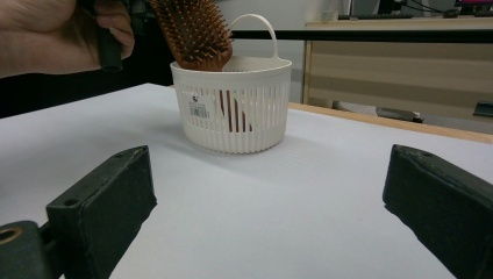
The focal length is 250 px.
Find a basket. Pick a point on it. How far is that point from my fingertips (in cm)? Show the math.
Where the fingertips would meet: at (265, 154), depth ≈ 11.2 cm
Basket: at (231, 100), depth ≈ 27.7 cm
Forward = object depth - fingertip depth = 27.7 - 11.2 = 16.5 cm
Right of the fingertips ≈ -2.4 cm
Down from the fingertips ≈ -4.9 cm
Straight-line distance = √(forward² + right² + down²) = √(16.5² + (-2.4)² + (-4.9)²) = 17.4 cm
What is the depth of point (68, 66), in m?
0.29
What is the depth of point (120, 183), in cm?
7.3
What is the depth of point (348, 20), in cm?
132.5
